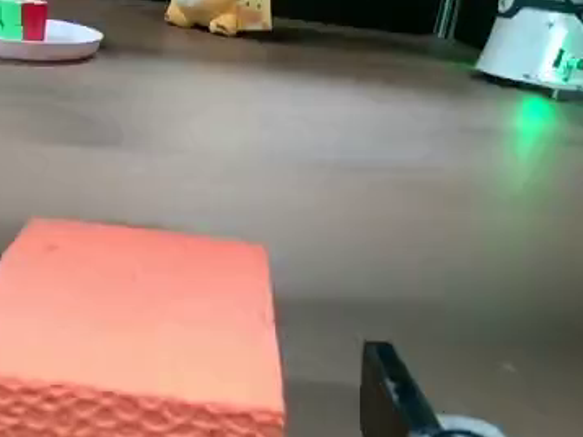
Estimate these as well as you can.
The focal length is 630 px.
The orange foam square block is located 2.2 inches from the end effector's fingertips.
